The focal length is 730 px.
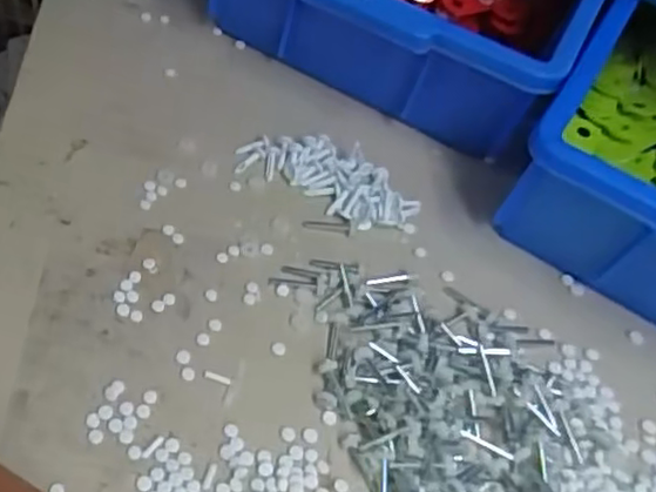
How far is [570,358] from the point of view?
18.19 inches

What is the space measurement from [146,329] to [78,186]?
108 mm

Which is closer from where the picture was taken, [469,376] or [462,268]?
[469,376]

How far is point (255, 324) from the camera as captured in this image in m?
0.431

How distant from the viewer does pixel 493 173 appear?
52.6 cm

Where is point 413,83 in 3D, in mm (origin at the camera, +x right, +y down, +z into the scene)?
(53, -106, 485)

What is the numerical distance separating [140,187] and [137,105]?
0.067 metres

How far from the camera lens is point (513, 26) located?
558 millimetres

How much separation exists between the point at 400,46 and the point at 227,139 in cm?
12.6

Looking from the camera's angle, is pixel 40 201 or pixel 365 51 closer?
pixel 40 201

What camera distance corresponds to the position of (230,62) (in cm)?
52.8

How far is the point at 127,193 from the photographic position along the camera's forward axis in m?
0.456

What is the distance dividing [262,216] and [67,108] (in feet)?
0.499

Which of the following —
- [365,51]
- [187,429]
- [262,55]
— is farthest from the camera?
[262,55]

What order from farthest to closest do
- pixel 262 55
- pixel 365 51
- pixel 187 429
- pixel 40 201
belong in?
pixel 262 55, pixel 365 51, pixel 40 201, pixel 187 429

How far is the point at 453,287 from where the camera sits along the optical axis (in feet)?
1.543

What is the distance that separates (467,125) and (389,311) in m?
0.145

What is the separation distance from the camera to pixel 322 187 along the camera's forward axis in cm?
48.5

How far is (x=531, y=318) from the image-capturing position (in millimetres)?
471

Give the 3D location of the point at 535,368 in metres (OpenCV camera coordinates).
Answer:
(0.112, 0.066, 0.450)

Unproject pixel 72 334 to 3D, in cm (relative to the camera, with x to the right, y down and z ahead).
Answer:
(-14.4, 5.0, 39.8)

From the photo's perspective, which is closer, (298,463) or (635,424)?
(298,463)

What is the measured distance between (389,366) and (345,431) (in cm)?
4.3
